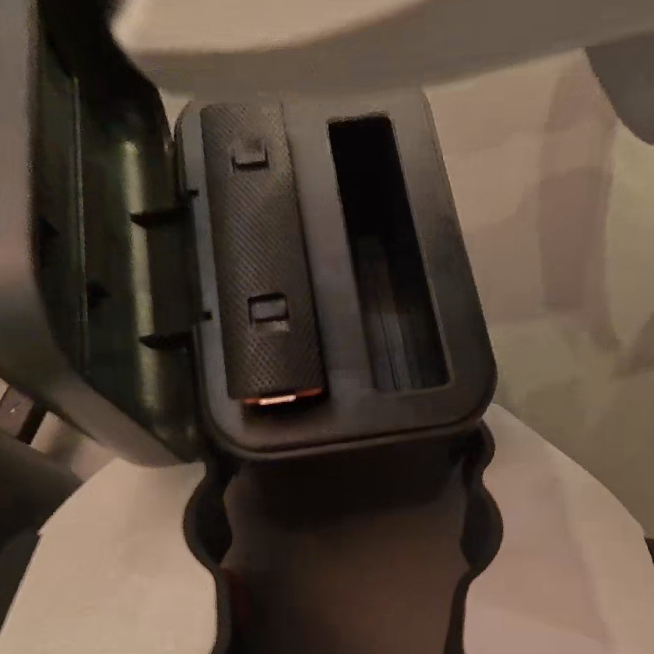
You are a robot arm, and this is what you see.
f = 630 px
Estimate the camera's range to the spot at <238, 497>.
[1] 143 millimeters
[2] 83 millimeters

1

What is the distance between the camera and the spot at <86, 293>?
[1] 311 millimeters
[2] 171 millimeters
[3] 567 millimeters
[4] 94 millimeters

4

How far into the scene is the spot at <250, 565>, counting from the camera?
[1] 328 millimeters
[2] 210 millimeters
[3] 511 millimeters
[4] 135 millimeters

4

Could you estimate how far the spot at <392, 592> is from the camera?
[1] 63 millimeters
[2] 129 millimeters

2

